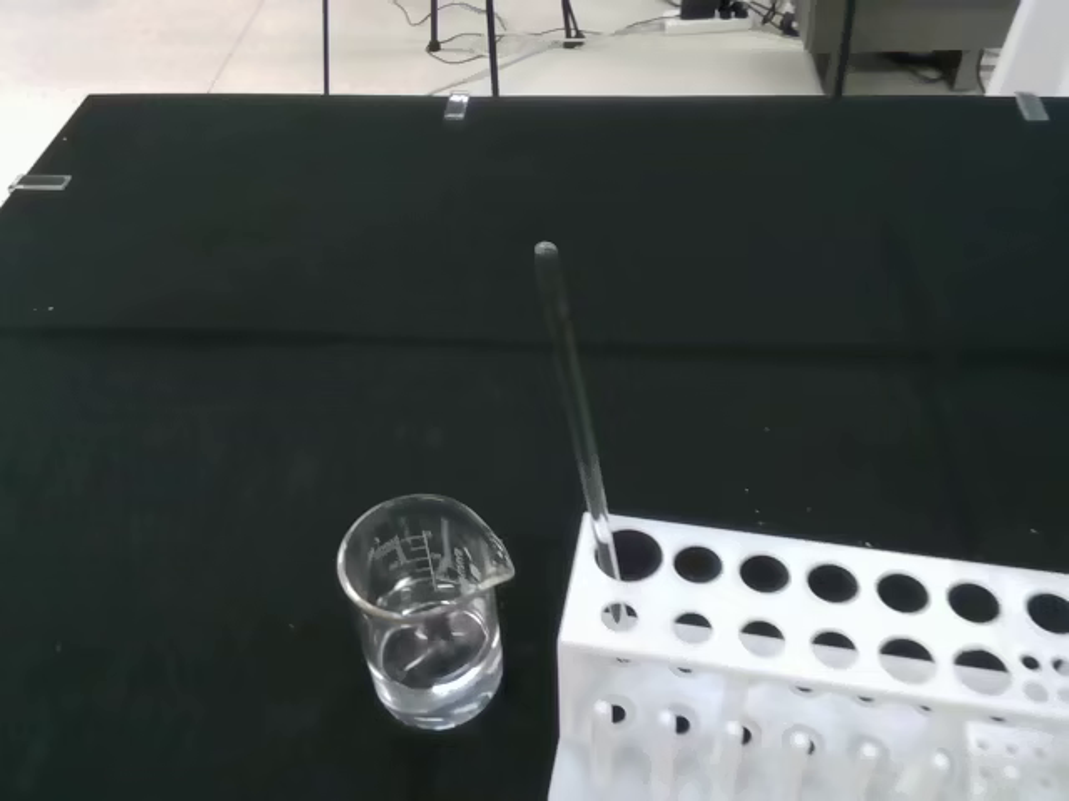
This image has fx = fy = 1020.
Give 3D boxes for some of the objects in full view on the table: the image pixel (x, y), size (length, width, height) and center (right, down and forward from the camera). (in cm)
- clear glass beaker: [420, 574], [6.8, 6.8, 9.9], [-4.7, 10.2, 47.7] cm

